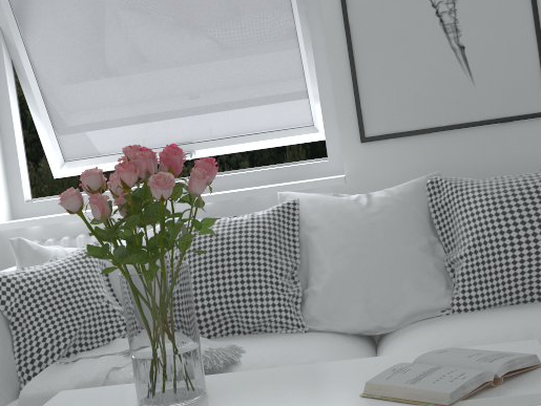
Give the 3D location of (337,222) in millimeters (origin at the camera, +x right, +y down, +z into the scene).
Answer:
(228, 67, 3173)

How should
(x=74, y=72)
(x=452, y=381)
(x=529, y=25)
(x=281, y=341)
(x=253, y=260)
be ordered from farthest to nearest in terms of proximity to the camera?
1. (x=74, y=72)
2. (x=529, y=25)
3. (x=253, y=260)
4. (x=281, y=341)
5. (x=452, y=381)

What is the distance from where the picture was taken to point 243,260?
10.4ft

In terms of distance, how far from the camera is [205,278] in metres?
3.17

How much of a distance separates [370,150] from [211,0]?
0.92 m

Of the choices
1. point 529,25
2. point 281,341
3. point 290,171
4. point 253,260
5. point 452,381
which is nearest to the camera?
point 452,381

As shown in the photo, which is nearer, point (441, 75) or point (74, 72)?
point (441, 75)

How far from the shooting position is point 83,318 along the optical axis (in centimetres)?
304

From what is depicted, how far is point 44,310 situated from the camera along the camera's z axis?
9.80ft

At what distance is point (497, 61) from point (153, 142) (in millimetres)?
1575

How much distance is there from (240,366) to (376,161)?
46.6 inches

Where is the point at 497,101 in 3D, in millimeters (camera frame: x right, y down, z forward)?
(856, -385, 3522)

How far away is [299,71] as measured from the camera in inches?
157

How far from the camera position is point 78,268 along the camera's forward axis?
123 inches

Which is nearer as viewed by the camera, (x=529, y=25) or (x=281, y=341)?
(x=281, y=341)

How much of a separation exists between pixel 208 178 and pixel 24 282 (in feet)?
3.64

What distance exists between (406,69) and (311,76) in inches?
21.3

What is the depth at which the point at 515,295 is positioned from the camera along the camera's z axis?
9.74 ft

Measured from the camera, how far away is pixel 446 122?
3549 mm

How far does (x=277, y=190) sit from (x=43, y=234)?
0.99m

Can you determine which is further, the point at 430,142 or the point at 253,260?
the point at 430,142

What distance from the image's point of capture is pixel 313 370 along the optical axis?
7.44ft

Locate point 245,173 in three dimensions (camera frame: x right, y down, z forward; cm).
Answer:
(-10, -12, 380)
